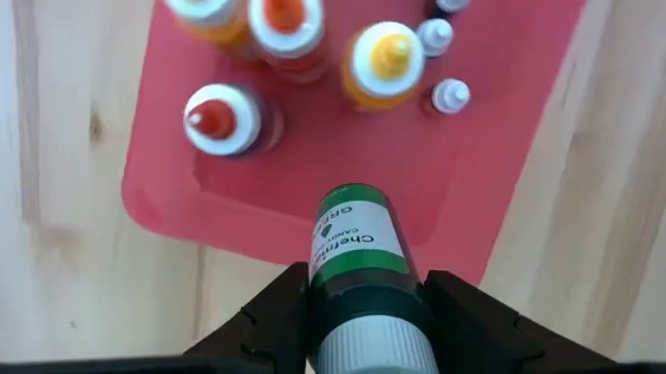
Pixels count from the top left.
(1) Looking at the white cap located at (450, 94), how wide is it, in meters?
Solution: I'd put it at 0.021 m.
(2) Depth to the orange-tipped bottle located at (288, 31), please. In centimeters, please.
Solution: The camera is 14.4 cm from the orange-tipped bottle located at (288, 31).
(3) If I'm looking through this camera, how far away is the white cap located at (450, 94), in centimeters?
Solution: Close to 20.7 cm.
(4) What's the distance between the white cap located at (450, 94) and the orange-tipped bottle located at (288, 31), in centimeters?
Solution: My estimate is 10.2 cm.
